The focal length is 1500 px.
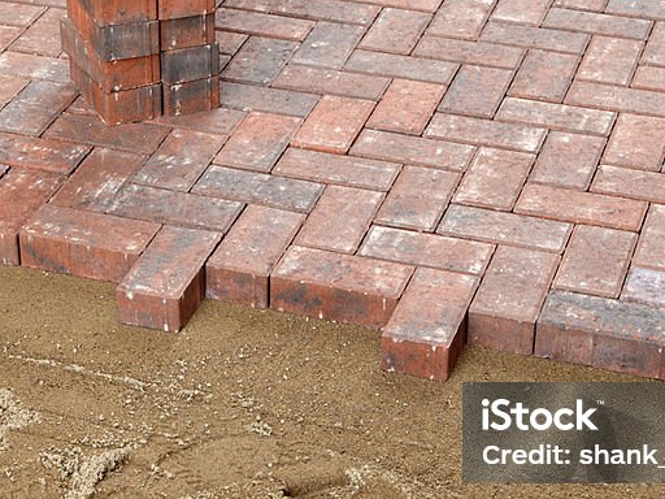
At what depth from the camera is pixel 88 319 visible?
13.9 ft

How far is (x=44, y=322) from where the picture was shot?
4.22 meters

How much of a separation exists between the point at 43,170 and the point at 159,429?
1.20 metres

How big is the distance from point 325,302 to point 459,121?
3.47 ft

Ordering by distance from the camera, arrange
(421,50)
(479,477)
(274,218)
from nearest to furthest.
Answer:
(479,477) → (274,218) → (421,50)

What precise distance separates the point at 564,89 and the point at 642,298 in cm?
126

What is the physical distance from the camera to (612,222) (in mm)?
4441

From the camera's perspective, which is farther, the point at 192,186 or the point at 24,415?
the point at 192,186

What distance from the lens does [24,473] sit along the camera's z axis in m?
3.66

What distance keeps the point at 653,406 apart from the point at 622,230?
2.27 feet

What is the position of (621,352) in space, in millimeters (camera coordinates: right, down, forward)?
(767, 274, 3975)

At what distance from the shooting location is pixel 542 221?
445cm

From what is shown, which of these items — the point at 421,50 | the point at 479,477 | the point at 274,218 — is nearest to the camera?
the point at 479,477

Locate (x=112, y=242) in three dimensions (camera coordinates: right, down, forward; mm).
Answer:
(-638, -21, 4353)

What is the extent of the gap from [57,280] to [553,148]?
1.63 metres

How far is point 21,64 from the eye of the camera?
5.28 meters

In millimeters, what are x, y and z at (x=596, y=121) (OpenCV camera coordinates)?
(873, -422, 4969)

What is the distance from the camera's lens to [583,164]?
4.73m

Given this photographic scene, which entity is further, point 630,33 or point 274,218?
point 630,33

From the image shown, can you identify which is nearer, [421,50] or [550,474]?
[550,474]

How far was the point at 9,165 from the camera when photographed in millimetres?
4711

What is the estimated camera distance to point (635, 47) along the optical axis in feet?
17.8

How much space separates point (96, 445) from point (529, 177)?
5.46ft
